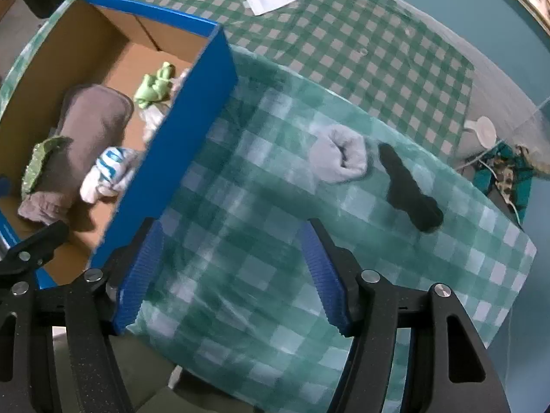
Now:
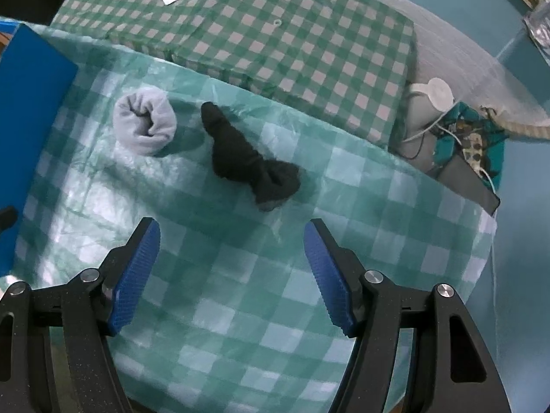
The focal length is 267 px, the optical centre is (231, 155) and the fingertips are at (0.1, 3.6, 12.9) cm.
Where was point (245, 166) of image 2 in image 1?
[413, 199]
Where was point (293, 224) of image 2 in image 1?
[426, 244]
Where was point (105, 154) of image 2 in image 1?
[277, 176]
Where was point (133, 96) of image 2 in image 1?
[335, 130]
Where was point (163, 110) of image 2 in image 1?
[360, 148]
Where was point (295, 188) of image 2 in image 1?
[441, 218]
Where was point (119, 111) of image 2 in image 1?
[329, 142]
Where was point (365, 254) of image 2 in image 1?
[461, 267]
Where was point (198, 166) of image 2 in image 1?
[369, 194]
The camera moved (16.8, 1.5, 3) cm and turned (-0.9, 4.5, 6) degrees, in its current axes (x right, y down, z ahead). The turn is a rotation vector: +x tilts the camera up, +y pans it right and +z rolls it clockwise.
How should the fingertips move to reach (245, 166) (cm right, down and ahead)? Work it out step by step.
Match in image 1: (413, 199)
Lens distortion: too large to triangulate
Depth ≈ 21.8 cm
Right of the camera = (x − centre x) × depth / focal length = (245 − 231) × 21.8 / 267 = 1.1 cm
Down from the camera = (y − centre y) × depth / focal length = (166 − 155) × 21.8 / 267 = 0.9 cm
From the fingertips = (right, down, depth) − fingertips = (1.1, 0.9, 21.8) − (0.1, 3.6, 12.9) = (1.0, -2.7, 8.9) cm
Between the fingers? no
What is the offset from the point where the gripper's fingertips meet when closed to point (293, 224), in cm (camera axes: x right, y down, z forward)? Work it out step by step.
Match in image 1: (426, 244)
Lens distortion: too large to triangulate
Depth ≈ 23.4 cm
Right of the camera ≈ 5.6 cm
Down from the camera ≈ 6.3 cm
From the fingertips = (right, down, depth) − fingertips = (5.6, 6.3, 23.4) − (0.1, 3.6, 12.9) = (5.5, 2.7, 10.5) cm
Between the fingers? no
